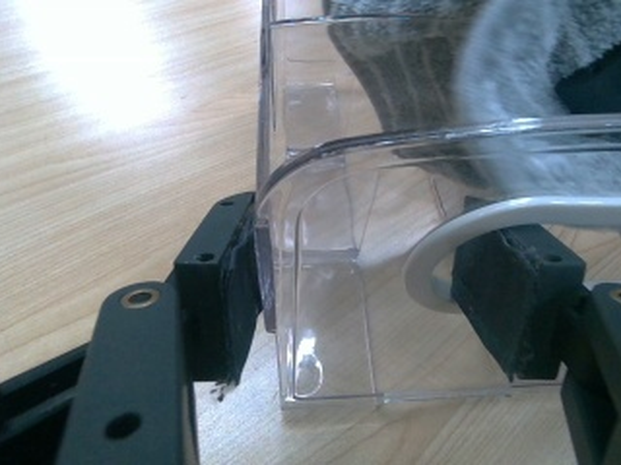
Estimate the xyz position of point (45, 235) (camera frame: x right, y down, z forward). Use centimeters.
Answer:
(-13.7, 0.2, 22.4)

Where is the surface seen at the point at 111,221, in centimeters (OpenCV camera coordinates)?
(-10.7, -0.6, 23.1)

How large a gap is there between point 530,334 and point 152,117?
0.898 ft

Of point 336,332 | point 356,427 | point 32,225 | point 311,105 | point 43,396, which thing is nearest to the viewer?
point 43,396

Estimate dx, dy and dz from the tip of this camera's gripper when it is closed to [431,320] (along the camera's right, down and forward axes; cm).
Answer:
(4.3, 3.7, 9.0)

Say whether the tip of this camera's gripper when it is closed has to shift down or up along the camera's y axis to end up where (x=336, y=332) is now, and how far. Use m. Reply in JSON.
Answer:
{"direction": "down", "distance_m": 0.040}

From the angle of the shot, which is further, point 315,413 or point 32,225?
point 32,225

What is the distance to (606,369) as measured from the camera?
0.197 ft

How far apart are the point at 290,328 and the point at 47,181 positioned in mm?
169

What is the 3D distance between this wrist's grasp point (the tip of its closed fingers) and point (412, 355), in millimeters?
99

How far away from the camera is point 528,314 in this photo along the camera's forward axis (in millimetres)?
77

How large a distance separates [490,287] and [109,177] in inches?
9.01

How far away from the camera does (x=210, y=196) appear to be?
245 mm

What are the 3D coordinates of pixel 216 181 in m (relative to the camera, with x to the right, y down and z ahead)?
(-0.056, -0.031, 0.254)

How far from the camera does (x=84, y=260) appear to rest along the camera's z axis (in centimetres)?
21.6

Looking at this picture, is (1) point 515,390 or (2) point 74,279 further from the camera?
(2) point 74,279

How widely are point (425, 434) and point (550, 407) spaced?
0.192ft

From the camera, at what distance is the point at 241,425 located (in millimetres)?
171

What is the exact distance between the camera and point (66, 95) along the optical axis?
0.974ft

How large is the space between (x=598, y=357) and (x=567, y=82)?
0.095 meters

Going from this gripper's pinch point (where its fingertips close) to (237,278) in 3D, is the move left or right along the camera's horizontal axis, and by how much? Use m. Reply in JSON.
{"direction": "left", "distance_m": 0.031}

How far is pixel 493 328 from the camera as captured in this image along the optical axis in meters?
0.090

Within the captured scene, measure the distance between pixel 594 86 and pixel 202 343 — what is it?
13.1 cm

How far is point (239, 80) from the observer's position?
0.319 metres

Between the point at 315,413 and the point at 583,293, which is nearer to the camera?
the point at 583,293

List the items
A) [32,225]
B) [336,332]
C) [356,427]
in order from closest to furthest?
[356,427], [336,332], [32,225]

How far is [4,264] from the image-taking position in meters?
0.212
